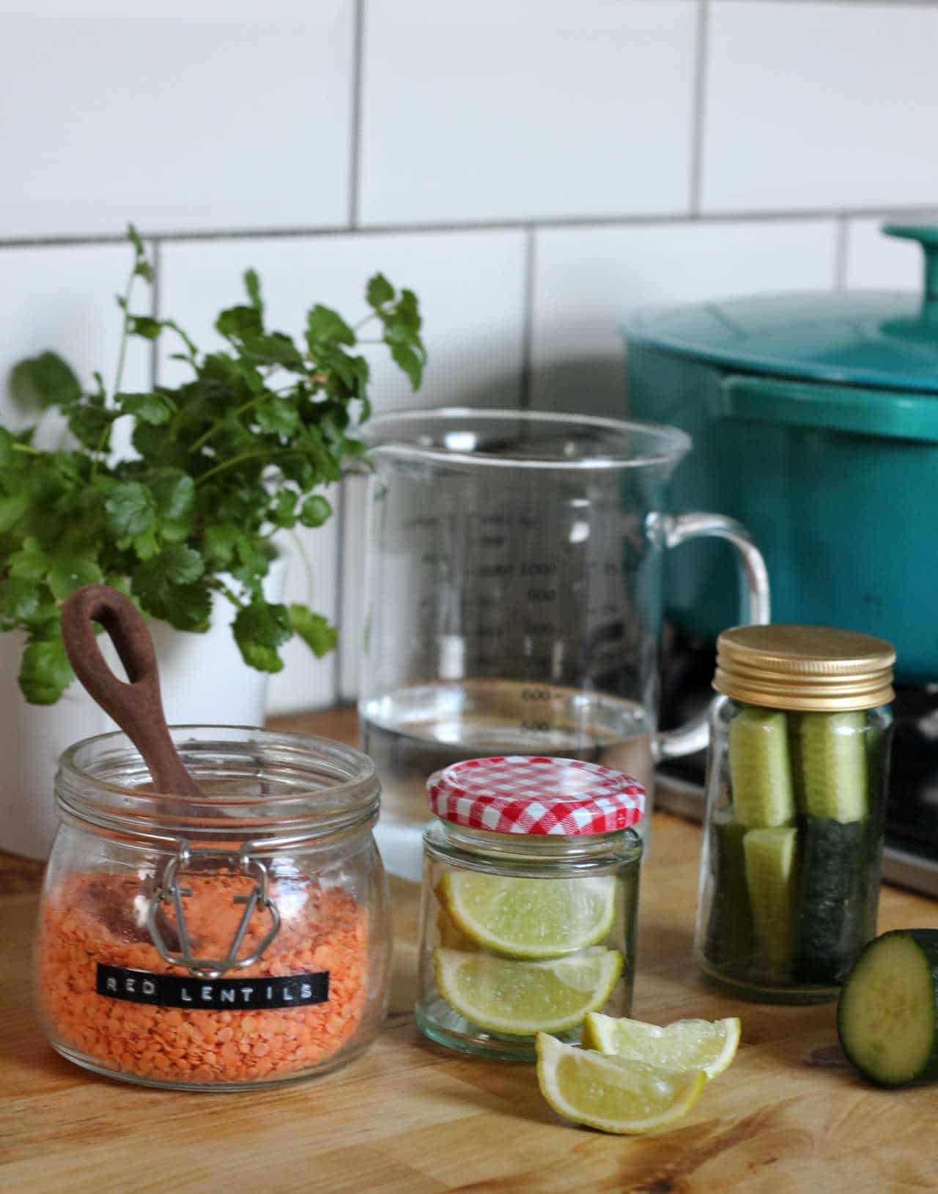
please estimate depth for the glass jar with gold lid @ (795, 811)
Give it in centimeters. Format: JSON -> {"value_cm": 90}
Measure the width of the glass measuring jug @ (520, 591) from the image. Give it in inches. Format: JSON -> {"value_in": 6}
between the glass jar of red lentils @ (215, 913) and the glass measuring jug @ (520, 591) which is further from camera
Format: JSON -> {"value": "glass measuring jug"}
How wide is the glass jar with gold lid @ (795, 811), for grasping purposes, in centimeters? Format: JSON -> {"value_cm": 6}
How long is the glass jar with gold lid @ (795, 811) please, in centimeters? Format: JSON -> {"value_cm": 12}
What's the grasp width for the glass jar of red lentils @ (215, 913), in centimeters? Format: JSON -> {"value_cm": 12}
